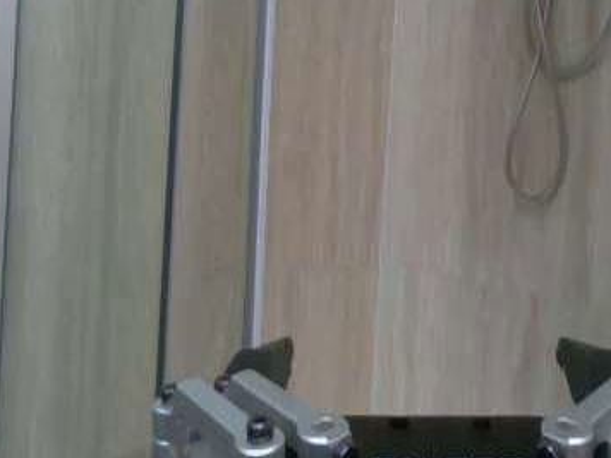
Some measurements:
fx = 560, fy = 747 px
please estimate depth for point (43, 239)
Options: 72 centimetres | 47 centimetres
72 centimetres
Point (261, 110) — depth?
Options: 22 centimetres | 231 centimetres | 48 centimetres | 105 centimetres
48 centimetres
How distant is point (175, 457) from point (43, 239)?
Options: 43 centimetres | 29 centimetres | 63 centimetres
63 centimetres
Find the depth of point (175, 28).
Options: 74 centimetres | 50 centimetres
50 centimetres
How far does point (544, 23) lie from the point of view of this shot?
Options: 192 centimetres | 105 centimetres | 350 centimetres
105 centimetres
